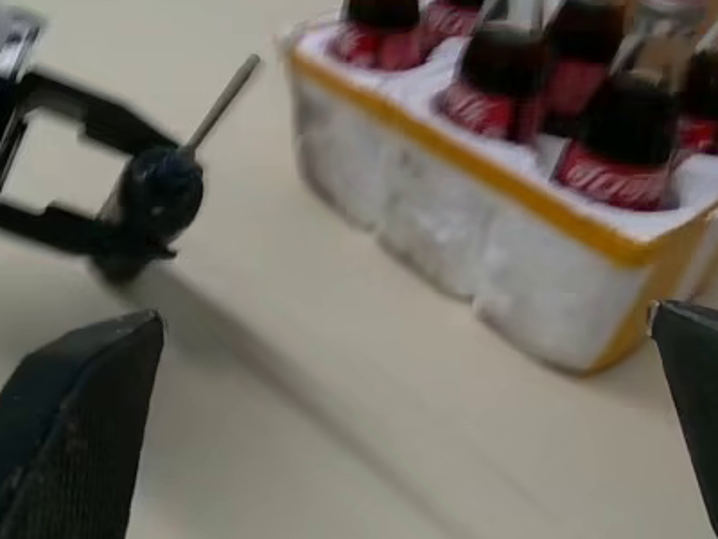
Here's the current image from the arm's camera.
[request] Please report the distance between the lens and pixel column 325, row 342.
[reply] roughly 0.379 metres
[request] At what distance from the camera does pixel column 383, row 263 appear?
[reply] roughly 0.437 metres
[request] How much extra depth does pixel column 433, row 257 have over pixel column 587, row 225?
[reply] roughly 0.093 metres
